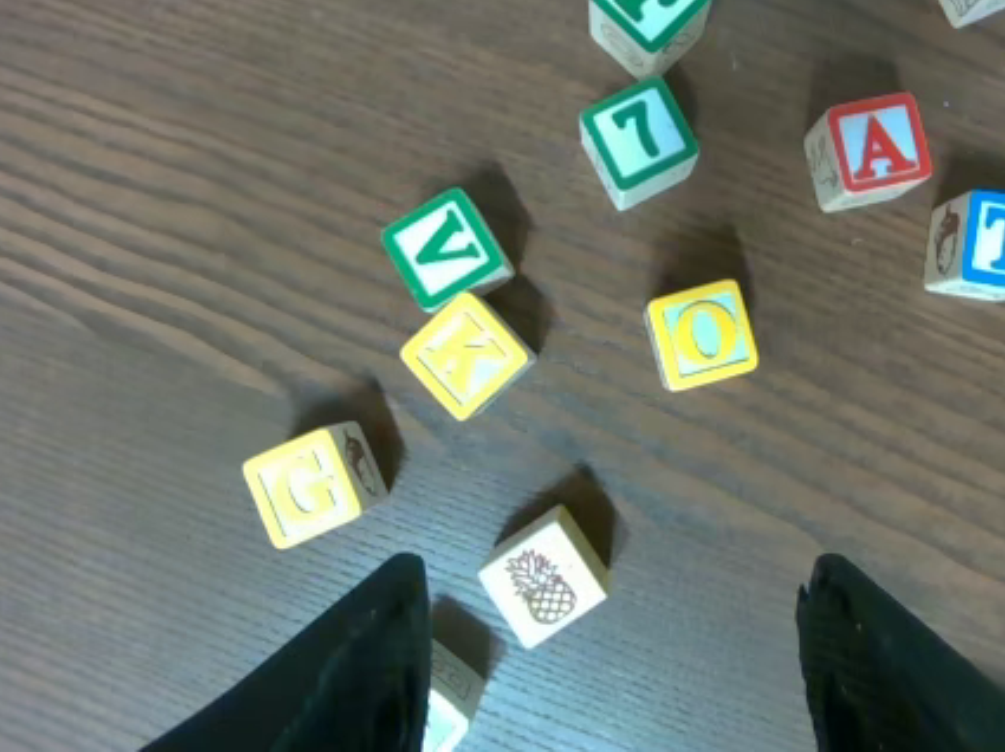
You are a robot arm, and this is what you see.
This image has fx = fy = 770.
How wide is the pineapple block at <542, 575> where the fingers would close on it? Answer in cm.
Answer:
3.3
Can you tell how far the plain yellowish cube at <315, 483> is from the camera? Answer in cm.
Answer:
24.0
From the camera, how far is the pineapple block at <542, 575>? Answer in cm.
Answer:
23.8
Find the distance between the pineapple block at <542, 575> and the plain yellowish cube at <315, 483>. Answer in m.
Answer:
0.077
